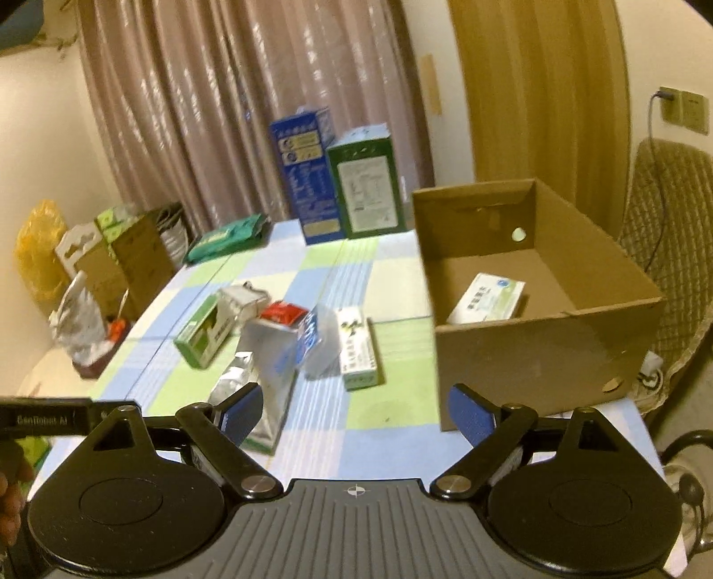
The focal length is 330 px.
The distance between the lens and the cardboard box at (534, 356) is 23.5cm.
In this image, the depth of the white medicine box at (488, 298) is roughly 40.9cm.
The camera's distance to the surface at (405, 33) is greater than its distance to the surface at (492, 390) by 85.1cm.
